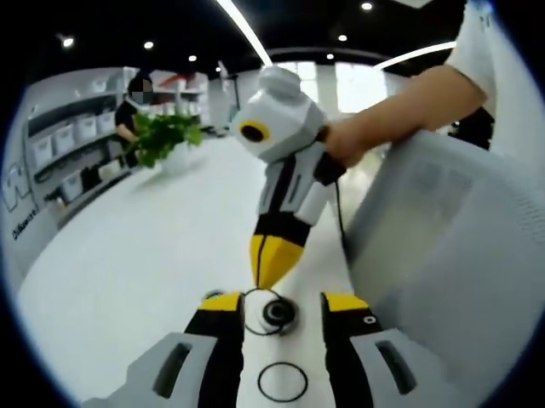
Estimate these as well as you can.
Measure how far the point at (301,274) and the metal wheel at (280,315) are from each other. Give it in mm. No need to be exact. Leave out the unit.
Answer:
73
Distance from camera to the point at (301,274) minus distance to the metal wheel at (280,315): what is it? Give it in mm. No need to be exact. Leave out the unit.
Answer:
65
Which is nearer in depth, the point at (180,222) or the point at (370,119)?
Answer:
point at (370,119)
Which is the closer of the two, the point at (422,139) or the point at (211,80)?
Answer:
point at (422,139)
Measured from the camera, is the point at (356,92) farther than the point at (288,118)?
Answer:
Yes.
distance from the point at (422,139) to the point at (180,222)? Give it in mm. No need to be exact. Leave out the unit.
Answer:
445
